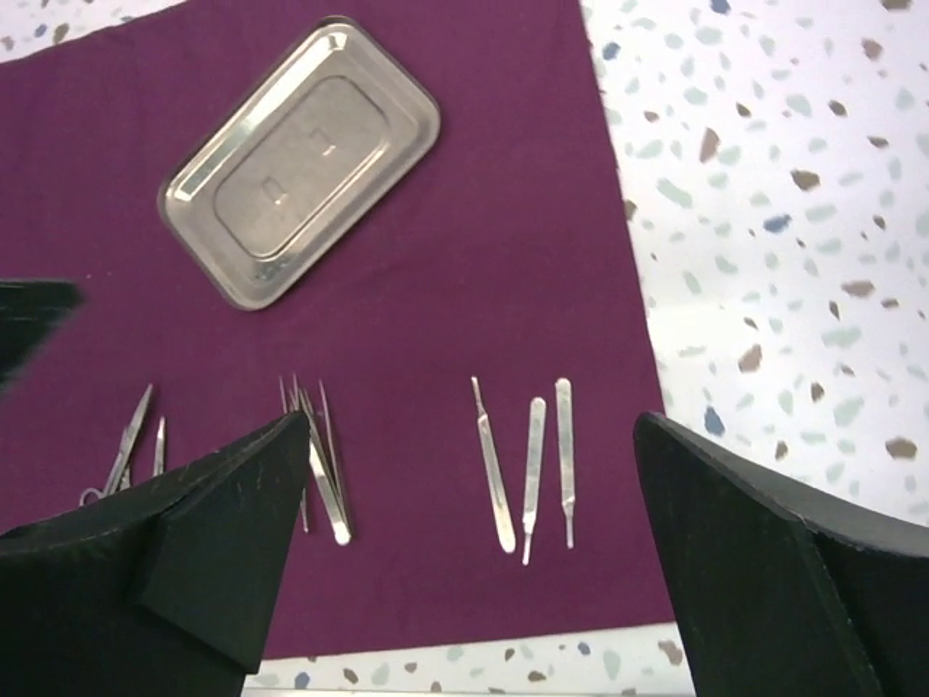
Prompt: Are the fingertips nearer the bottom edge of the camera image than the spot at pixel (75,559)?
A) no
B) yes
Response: A

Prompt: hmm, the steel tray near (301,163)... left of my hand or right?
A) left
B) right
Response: A

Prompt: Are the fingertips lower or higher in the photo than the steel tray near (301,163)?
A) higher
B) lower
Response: B

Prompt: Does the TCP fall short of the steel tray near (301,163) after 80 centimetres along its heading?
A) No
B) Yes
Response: A

